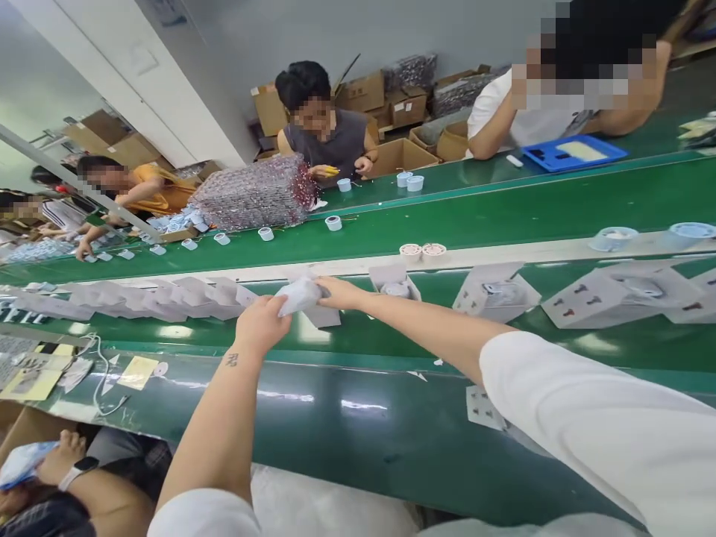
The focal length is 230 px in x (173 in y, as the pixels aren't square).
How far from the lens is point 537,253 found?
76.6cm

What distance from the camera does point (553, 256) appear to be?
2.530 feet

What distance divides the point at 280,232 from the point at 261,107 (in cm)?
275.3

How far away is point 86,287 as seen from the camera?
0.615 metres

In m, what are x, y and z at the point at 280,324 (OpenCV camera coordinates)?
(-0.124, 0.119, 0.358)

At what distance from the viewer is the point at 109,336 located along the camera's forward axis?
80.1cm

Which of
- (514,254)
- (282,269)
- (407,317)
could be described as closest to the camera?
(407,317)

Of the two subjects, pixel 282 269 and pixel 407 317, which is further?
pixel 282 269

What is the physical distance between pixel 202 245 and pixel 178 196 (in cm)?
84.6

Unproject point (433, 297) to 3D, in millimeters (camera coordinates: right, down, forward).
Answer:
(238, 135, 904)

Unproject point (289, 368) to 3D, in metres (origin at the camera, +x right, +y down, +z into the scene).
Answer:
(-0.177, 0.343, 0.577)

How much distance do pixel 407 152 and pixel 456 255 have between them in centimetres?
184.8

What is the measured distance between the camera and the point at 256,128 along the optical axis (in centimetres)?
296.3

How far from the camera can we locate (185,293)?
562 millimetres

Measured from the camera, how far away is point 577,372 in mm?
232

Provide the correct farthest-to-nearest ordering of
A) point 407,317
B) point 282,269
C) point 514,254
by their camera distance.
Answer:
point 514,254
point 282,269
point 407,317

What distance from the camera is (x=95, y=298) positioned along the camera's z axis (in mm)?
623

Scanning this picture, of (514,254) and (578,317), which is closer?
(578,317)

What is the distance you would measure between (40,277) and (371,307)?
2.738 metres

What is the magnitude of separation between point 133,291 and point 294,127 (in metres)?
1.098

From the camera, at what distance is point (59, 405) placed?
555 millimetres

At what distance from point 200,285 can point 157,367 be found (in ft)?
1.396
